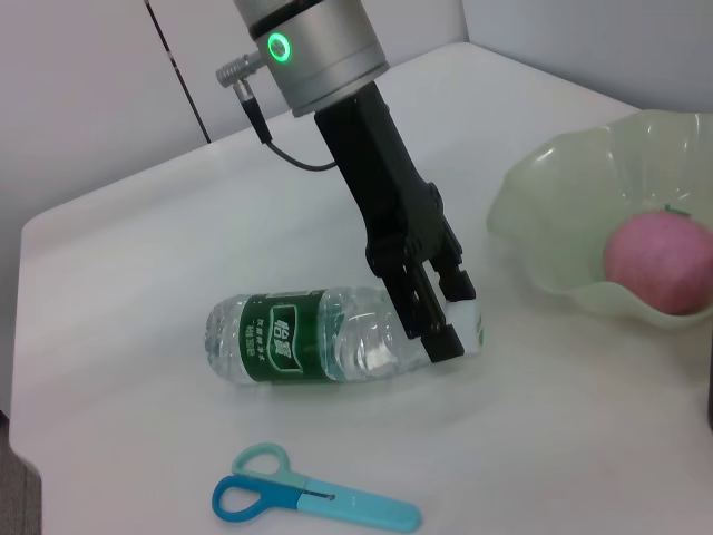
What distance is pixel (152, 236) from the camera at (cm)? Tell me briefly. 67.8 cm.
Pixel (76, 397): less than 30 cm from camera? no
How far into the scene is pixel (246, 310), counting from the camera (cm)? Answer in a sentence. It's 43.9 cm away.
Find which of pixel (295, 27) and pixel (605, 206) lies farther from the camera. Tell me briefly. Farther: pixel (605, 206)
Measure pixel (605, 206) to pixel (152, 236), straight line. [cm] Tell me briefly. roughly 42.9 cm
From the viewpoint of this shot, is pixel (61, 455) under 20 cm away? no
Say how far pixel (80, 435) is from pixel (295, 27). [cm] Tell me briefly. Close to 32.3 cm.
